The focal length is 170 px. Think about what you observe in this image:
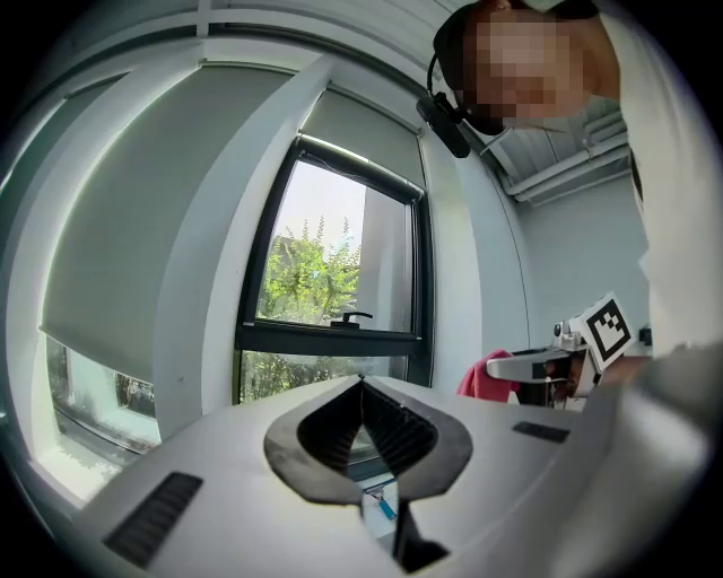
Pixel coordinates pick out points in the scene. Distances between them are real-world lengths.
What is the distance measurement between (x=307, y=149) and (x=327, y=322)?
2.521 feet

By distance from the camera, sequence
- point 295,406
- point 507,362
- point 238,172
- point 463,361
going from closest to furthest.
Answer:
point 295,406 → point 507,362 → point 238,172 → point 463,361

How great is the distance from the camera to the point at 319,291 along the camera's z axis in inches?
26.50

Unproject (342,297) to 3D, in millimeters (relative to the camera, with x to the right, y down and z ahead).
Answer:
(-73, 24, 717)

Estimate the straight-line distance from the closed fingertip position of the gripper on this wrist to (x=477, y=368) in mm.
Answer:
178

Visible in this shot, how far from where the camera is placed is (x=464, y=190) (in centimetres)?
67.3

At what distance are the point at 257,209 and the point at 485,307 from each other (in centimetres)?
82.9

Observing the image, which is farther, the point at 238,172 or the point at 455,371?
the point at 455,371

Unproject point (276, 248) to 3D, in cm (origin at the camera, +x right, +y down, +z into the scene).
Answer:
(-32.4, -16.7, 61.0)

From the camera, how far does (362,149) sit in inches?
27.03

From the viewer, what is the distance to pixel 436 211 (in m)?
0.816

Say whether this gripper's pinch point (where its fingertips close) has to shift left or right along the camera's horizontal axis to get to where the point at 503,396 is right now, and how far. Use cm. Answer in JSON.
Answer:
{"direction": "right", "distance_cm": 17.1}

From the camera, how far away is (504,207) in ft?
3.517

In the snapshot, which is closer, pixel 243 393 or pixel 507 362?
pixel 507 362

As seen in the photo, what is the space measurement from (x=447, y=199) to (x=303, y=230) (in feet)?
2.377

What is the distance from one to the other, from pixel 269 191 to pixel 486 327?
0.930 metres

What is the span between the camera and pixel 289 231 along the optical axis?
64.4 cm

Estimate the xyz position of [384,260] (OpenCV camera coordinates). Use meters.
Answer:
(0.126, -0.164, 0.865)

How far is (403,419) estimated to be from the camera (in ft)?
0.204

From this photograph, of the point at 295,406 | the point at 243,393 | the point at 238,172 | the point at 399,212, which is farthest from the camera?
the point at 399,212

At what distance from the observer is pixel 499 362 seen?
166 millimetres

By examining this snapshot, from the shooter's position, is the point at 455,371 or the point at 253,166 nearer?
the point at 253,166

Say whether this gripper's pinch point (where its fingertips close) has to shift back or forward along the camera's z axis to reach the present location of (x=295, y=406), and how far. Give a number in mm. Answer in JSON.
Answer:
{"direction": "back", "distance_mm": 47}

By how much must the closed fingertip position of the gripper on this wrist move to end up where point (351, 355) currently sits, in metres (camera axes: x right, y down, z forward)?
(-0.038, 0.178, 0.491)

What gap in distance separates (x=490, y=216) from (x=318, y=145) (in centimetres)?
98.9

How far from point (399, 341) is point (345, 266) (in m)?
0.402

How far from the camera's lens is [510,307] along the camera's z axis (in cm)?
71.3
